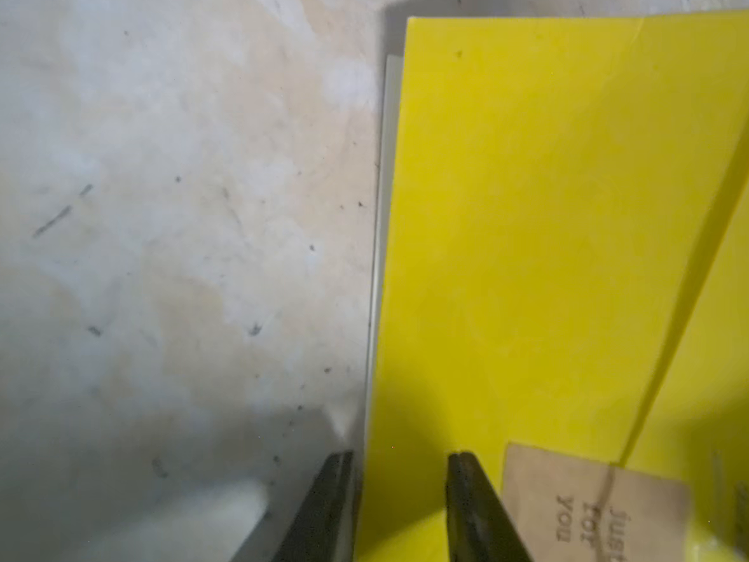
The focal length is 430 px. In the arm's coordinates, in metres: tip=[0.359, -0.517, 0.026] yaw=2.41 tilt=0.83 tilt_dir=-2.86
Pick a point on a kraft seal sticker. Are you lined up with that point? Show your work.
Kraft seal sticker: at (596, 524)
Spot straight below the gripper: (409, 472)
Error right in the image ≈ 0.027 m
Error up in the image ≈ -0.006 m
Image right, in the arm's axes = (cos(yaw), sin(yaw)) = (cos(2.41), sin(2.41)) = (-0.744, 0.668)
Image up, in the arm's axes = (-sin(yaw), cos(yaw)) = (-0.668, -0.744)
Move = error right * image right + error up * image up = 0.027 * (-0.744, 0.668) + (-0.006) * (-0.668, -0.744) = (-0.016, 0.022) m
Target = tip + move = (0.359, -0.517) + (-0.016, 0.022) = (0.343, -0.495) m
Distance to move = sqrt((-0.016)^2 + 0.022^2) = 0.027 m
Lined up (within 0.02 m)? 0.027 >= 0.02, so no
